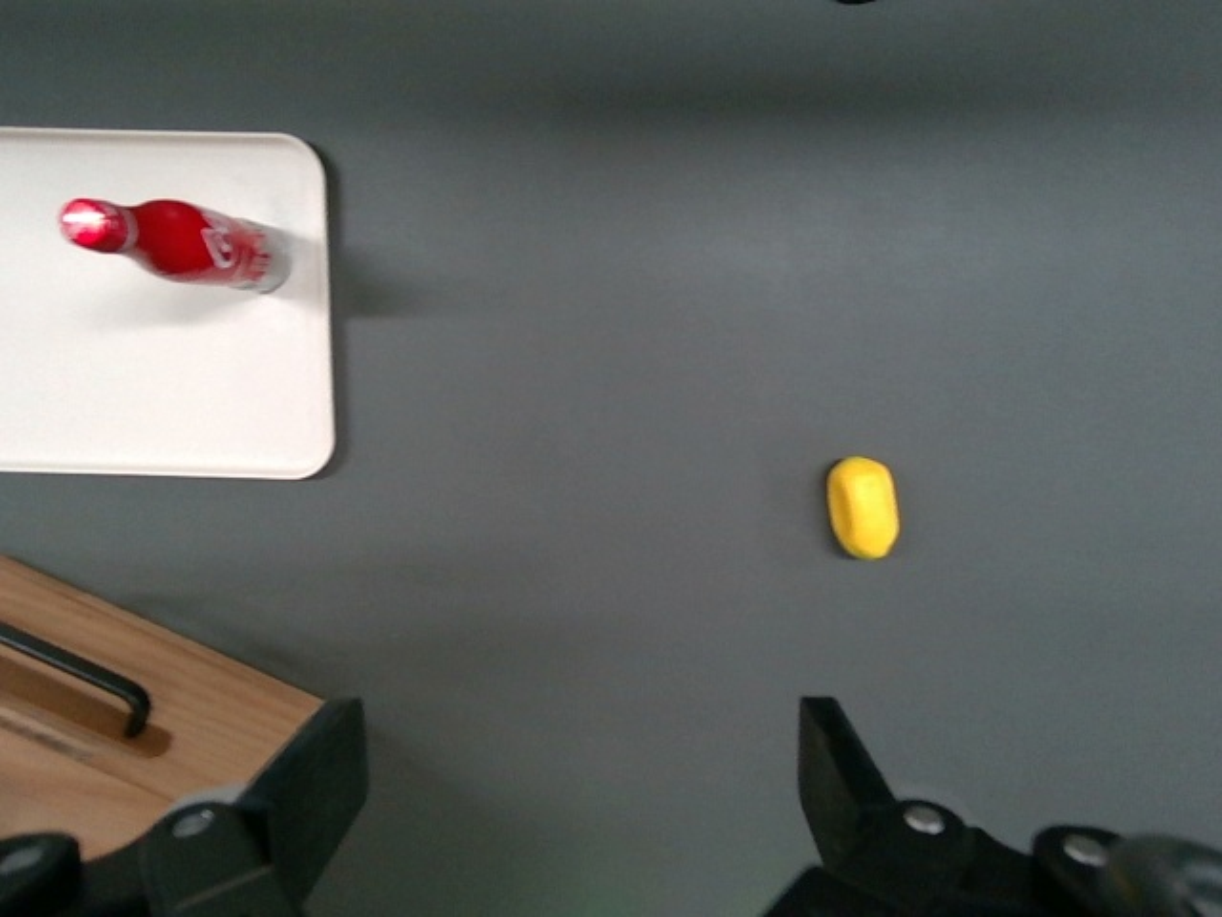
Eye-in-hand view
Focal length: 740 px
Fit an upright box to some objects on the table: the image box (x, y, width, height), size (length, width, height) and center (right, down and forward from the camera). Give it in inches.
- yellow oval object: [827, 457, 72, 103]; [2.9, 1.8, 1.9]; [7.7, 1.5, 22.7] in

